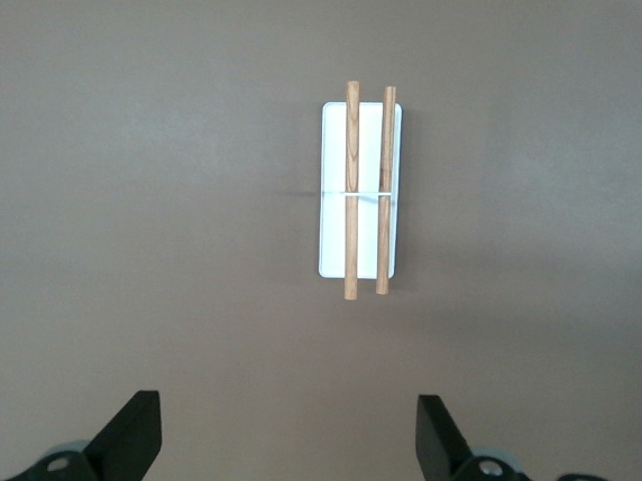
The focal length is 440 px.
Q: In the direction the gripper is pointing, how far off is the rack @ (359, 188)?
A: 0.382 metres
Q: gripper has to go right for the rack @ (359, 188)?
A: yes
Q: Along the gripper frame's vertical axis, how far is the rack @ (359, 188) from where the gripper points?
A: up: 0.110 metres
